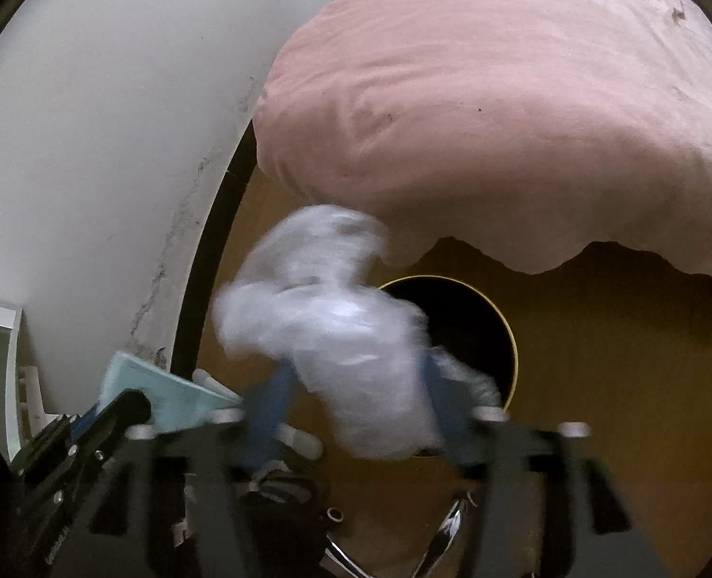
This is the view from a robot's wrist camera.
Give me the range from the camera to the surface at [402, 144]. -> Estimated at 22.9 cm.
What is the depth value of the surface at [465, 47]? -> Somewhere near 21.6 cm.
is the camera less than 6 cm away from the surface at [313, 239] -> no
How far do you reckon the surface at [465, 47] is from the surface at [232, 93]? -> Close to 88.6 cm.
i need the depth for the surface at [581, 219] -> About 20.9 cm from the camera.
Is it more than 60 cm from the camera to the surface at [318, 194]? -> no
